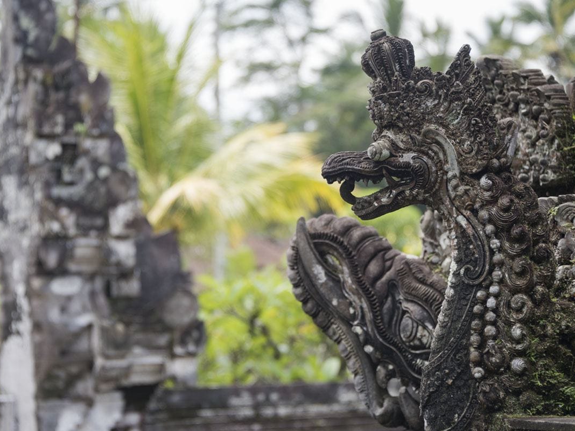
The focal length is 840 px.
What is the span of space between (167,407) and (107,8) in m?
14.6

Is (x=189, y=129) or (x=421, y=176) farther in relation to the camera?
(x=189, y=129)

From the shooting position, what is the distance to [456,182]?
9.97 ft

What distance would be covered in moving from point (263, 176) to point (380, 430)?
320 inches

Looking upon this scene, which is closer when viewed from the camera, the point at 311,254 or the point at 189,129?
the point at 311,254

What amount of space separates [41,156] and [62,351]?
1.50m

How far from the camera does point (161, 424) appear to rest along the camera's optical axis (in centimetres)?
702

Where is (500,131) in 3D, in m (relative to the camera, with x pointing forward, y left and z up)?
(3.09, -0.78, 0.31)

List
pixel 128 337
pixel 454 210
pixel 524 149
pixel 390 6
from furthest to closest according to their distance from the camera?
pixel 390 6, pixel 128 337, pixel 524 149, pixel 454 210

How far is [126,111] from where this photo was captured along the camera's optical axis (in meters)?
15.6

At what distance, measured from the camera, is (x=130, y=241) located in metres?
6.44

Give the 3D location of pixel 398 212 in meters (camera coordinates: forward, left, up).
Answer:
(21.15, -2.78, 0.08)

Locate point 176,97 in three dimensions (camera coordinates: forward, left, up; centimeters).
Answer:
(1599, 211, 225)

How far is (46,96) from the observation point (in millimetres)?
6578

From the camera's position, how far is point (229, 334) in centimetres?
923

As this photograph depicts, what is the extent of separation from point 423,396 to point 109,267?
12.7 ft

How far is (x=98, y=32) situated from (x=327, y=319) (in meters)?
13.7

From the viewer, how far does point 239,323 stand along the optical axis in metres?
9.27

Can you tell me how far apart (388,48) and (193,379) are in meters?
5.11

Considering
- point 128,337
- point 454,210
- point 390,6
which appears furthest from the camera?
point 390,6

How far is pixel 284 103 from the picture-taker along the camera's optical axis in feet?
103

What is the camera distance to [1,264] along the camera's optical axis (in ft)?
22.3

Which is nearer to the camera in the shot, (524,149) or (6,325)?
(524,149)
